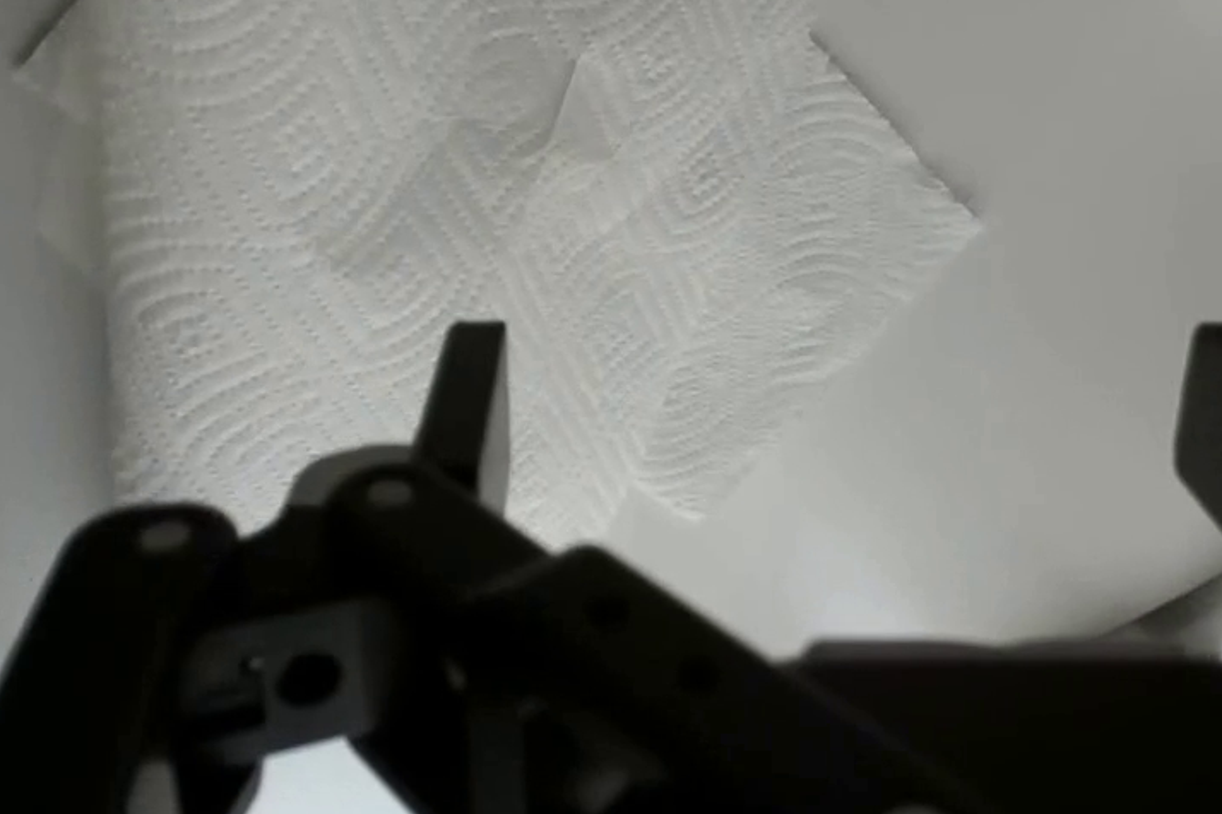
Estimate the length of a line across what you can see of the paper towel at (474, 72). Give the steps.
Actual size ≈ 21.5 cm
Edge pixels: (90, 89), (827, 58)
Size in the image = √((827 - 90)² + (89 - 58)²) = 738 px
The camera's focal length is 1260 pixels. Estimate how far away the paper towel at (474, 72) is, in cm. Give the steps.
Depth = focal length × actual size / size in the image = 1260 × 21.5 / 738 = 36.7 cm
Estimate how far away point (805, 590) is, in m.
0.51
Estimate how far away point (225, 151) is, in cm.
34.3
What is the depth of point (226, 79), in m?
0.34
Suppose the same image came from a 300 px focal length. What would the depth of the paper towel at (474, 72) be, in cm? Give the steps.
Depth = focal length × actual size / size in the image = 300 × 21.5 / 738 = 8.7 cm
